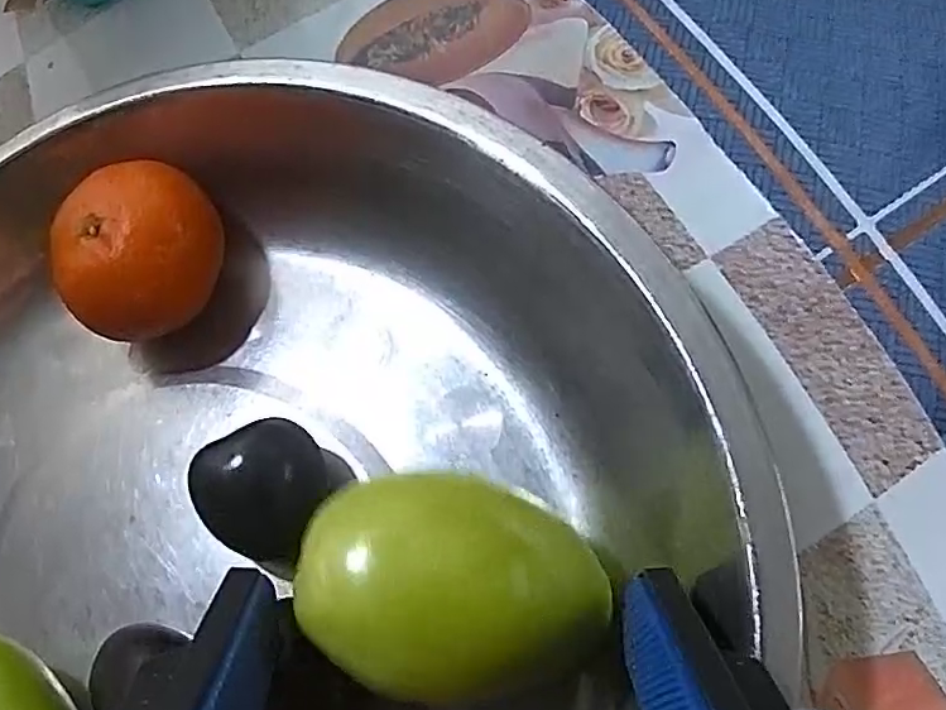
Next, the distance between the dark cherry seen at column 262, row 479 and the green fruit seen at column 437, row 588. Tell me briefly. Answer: I'd say 1.8 inches.
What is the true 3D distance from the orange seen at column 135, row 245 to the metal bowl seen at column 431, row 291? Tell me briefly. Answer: Approximately 2.5 inches.
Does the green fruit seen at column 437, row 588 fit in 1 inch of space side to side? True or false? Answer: false
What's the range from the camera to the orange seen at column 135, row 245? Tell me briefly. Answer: About 5.7 inches.
